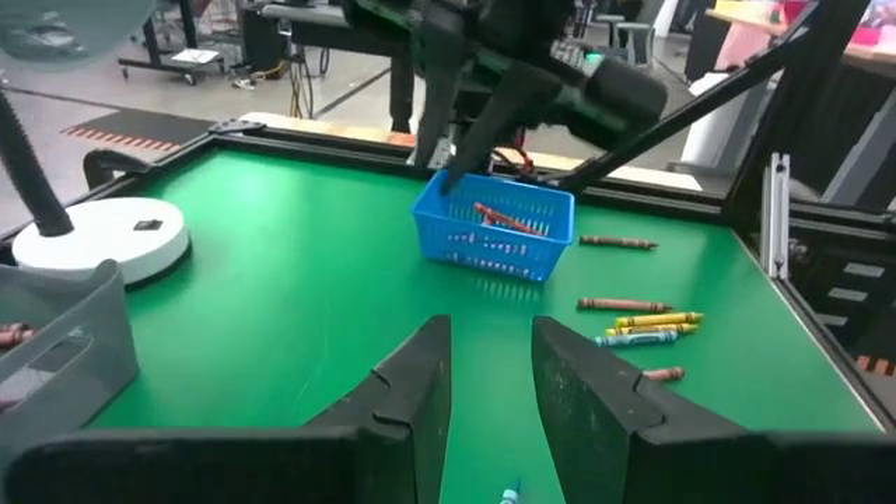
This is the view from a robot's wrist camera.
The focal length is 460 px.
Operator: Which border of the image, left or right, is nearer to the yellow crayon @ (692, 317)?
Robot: right
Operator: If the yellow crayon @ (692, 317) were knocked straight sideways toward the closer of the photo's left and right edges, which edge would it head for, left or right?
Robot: right
